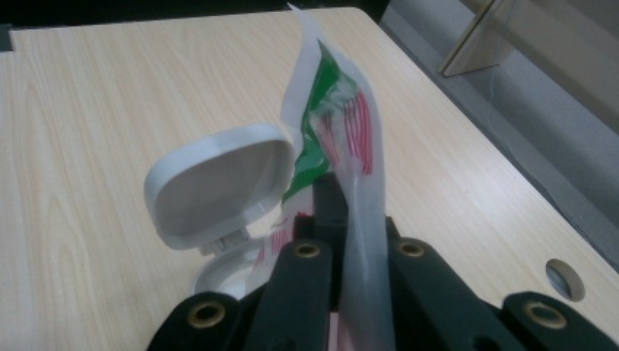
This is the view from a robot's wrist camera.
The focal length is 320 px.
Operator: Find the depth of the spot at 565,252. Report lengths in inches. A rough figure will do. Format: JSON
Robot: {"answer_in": 16}
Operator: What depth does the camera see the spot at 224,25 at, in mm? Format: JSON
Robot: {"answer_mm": 460}
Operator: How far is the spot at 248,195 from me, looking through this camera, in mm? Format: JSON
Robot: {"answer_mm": 178}
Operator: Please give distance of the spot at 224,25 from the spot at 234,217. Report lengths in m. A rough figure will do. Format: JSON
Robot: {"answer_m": 0.37}
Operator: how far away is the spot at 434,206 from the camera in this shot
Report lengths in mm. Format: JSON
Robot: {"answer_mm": 381}
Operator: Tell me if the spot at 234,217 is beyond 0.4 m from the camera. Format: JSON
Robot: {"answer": false}
